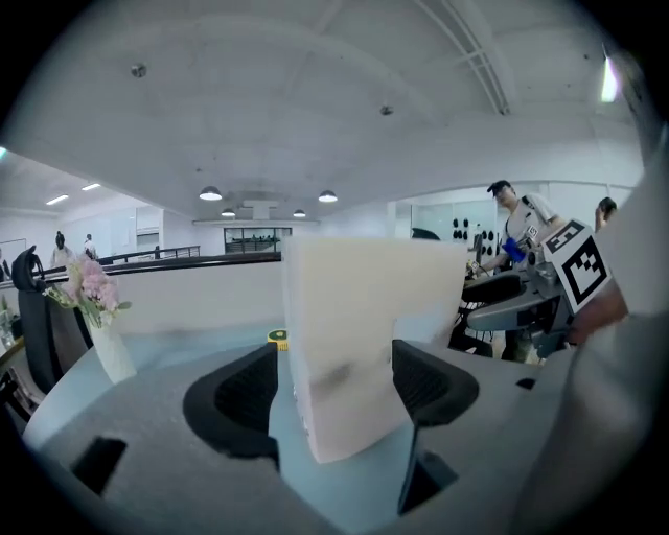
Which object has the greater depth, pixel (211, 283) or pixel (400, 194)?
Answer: pixel (400, 194)
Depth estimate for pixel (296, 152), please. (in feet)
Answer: ~11.6 feet
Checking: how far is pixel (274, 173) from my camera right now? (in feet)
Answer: ~14.7 feet
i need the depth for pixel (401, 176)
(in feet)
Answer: ~10.5 feet
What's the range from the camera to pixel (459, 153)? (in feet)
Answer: ~6.7 feet
